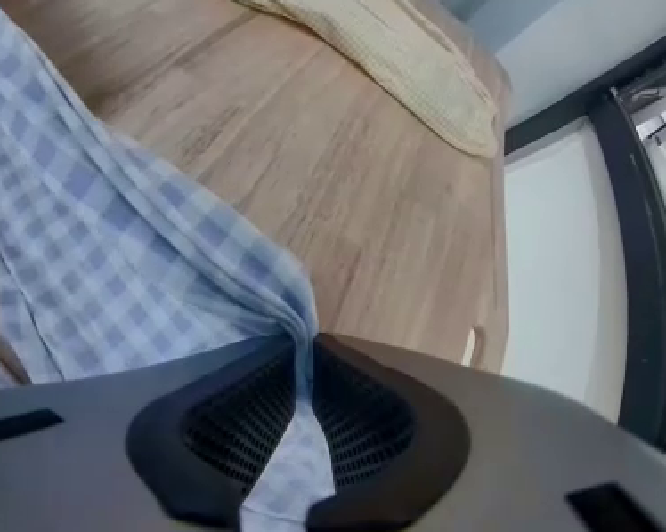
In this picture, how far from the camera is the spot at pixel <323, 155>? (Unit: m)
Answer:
The depth is 0.216 metres.
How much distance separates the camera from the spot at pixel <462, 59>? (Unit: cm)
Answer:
It's about 33.6 centimetres away.
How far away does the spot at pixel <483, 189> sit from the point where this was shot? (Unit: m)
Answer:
I'd say 0.326 metres.
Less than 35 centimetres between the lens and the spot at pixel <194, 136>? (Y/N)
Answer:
Y
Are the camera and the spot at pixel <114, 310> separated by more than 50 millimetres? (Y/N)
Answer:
Y
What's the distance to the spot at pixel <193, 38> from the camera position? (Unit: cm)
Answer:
The depth is 16.6 centimetres.
